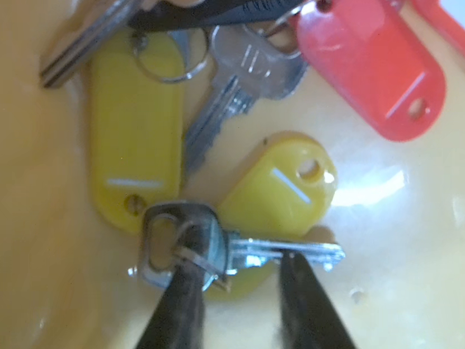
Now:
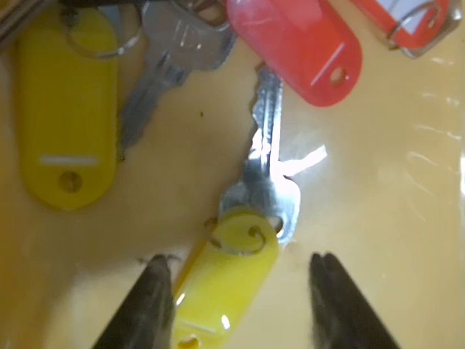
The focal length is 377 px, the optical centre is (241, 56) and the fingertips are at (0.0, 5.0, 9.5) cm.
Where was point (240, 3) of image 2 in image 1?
[311, 27]
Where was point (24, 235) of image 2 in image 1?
[88, 255]
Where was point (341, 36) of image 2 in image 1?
[422, 65]
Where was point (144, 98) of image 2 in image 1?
[208, 123]
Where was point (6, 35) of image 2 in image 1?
[78, 56]
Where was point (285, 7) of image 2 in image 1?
[360, 32]
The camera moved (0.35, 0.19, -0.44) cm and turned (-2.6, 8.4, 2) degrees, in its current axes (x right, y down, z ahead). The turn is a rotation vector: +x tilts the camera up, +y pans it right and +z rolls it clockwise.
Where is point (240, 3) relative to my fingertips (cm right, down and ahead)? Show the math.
In image 1: (311, 27)
Lens distortion: small
Corrected for the turn = (311, 27) rotated by (2.6, -8.4, -2) degrees = (254, 9)
Disparity in x = 254 - 240 = 14 px
Pixels from centre = 254 - 241 = 13 px
Depth = (focal length * move right - pixels from centre * move ahead) / disparity = (377 * 0.35 - 13 * (-0.44)) / 14 = (131.95 - (-5.72)) / 14 = 137.67 / 14 = 9.8 cm
Right of the camera = (x - centre x) * depth / focal length = (240 - 241) * 9.8 / 377 = 0.0 cm
Down from the camera = (y - centre y) * depth / focal length = (3 - 56) * 9.8 / 377 = -1.4 cm
Offset = (right, down, depth) - fingertips = (0.0, -1.4, 9.8) - (0.0, 5.0, 9.5) = (0.0, -6.4, 0.3) cm
Between the fingers? no
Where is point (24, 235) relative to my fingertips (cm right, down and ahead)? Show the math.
In image 1: (88, 255)
Lens distortion: small, but non-square pixels can throw off triangulation
Estimated depth ~ 9.3 cm
Right of the camera ~ -5.4 cm
Down from the camera ~ 4.1 cm
Offset = (right, down, depth) - fingertips = (-5.4, 4.1, 9.3) - (0.0, 5.0, 9.5) = (-5.4, -0.9, -0.2) cm
Between the fingers? no
